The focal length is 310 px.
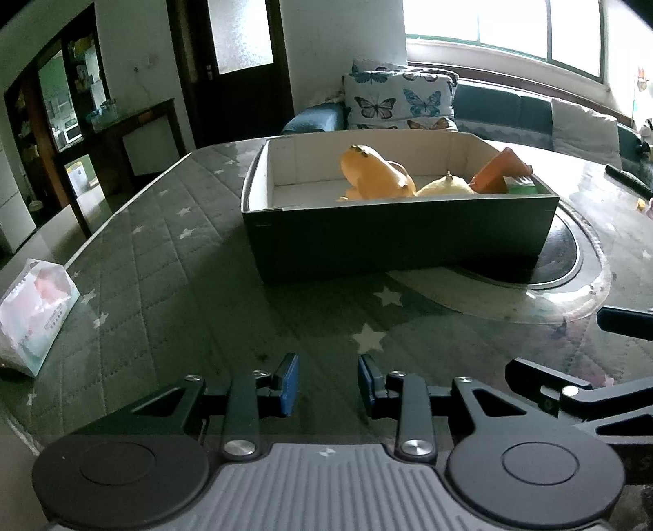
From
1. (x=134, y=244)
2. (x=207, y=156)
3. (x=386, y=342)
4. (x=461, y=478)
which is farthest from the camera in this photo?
(x=207, y=156)

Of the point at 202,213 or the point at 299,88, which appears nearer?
the point at 202,213

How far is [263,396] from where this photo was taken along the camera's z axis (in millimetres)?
100

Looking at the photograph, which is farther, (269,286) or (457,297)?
(269,286)

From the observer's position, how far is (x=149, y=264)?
0.988ft

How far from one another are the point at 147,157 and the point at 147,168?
105mm

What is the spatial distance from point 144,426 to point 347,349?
0.153 m

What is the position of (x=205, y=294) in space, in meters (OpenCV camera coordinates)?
(-0.110, 0.006, 0.255)

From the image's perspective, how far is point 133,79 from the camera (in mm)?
1649

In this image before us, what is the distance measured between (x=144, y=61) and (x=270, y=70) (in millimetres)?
1077

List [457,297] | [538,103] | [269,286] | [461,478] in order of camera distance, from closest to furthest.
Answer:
[461,478] → [457,297] → [269,286] → [538,103]

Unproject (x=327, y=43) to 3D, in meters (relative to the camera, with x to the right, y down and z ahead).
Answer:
(-0.011, -1.558, 1.476)

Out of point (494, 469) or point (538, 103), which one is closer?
point (494, 469)

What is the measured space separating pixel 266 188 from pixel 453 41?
2625mm

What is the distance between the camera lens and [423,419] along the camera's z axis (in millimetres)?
72

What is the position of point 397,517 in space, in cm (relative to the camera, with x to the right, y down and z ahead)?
(1.2, 4.0, 4.1)

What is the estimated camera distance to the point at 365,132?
1.116ft

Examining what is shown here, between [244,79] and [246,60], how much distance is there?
20.8 centimetres

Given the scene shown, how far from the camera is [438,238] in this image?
0.231 meters

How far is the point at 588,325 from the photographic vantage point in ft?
0.611

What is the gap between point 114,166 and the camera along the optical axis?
2169mm

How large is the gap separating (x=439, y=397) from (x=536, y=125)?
213.8 cm

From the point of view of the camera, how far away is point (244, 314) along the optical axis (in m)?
0.234
